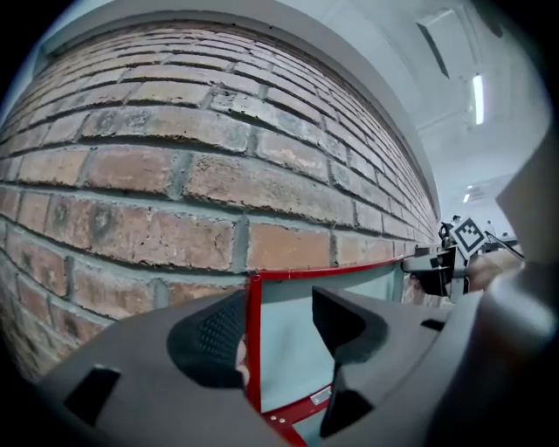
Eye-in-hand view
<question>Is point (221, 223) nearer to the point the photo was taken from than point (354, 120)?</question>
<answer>yes</answer>
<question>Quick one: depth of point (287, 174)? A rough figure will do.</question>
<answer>152 millimeters</answer>
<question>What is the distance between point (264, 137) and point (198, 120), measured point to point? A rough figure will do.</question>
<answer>79 millimeters</answer>
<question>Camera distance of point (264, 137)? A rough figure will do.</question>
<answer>145 millimeters</answer>
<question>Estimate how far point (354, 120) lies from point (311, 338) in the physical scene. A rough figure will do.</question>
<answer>496 millimeters</answer>
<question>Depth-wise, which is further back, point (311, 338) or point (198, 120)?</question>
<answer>point (311, 338)</answer>
